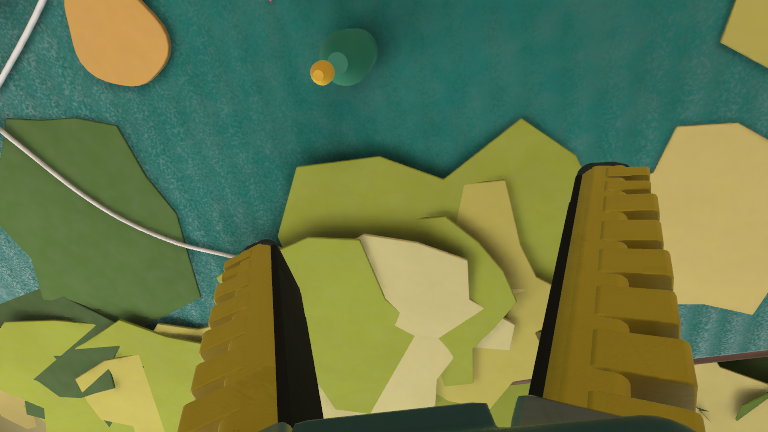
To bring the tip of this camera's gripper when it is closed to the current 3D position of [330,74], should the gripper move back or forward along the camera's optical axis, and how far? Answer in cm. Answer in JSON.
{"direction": "forward", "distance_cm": 22.0}

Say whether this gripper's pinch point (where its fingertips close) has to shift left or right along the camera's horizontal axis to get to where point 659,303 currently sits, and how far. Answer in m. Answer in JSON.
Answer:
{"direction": "right", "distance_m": 0.034}

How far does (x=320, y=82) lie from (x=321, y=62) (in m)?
0.018

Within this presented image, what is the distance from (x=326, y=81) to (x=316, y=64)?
0.017 m

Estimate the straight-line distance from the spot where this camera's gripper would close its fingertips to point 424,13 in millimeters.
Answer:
487

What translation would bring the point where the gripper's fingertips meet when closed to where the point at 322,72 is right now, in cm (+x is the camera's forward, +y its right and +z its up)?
(21.1, -7.1, 14.2)

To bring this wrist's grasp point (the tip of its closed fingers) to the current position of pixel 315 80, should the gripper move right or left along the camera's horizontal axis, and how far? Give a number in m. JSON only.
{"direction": "left", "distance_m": 0.079}

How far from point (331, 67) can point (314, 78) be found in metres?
0.022

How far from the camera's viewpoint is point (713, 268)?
2.206 ft

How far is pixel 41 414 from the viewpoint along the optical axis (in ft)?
3.643

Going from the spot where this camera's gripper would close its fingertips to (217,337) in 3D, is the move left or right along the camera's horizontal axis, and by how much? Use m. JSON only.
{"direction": "left", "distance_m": 0.057}

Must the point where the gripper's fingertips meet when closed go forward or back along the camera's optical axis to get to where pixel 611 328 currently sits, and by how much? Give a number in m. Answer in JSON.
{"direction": "back", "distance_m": 0.075}

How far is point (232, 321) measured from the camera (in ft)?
0.330

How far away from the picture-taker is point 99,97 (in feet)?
2.075

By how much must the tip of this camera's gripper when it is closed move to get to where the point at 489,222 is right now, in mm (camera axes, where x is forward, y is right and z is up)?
(516, 170, -3)

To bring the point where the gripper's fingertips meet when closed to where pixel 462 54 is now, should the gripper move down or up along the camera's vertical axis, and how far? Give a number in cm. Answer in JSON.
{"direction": "up", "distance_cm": 24.4}

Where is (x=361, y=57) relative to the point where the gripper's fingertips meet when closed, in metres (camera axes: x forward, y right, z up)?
(0.311, -0.041, 0.199)

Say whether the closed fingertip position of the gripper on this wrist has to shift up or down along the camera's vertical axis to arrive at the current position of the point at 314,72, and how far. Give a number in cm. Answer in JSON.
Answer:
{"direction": "up", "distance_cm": 14.2}

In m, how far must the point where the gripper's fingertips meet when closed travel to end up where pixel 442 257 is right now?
0.530

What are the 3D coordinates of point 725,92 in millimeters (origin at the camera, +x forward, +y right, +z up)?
(538, 490, 177)
